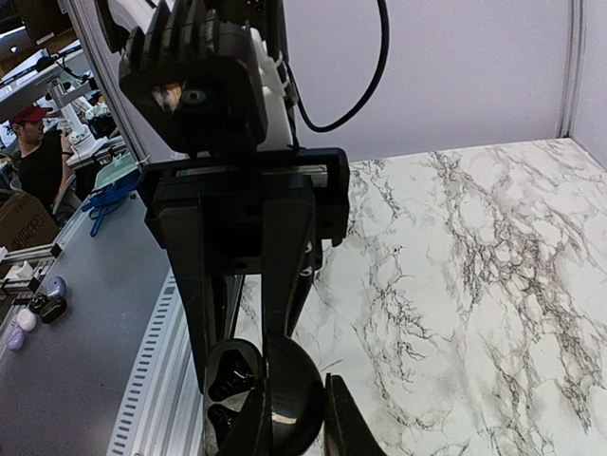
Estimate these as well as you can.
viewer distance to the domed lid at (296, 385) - 8.8 cm
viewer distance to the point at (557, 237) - 37.3 cm
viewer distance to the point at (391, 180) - 56.4 cm
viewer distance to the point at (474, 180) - 51.0 cm
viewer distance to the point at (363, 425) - 6.7 cm
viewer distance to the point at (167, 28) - 6.9 cm
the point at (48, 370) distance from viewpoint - 39.2 cm
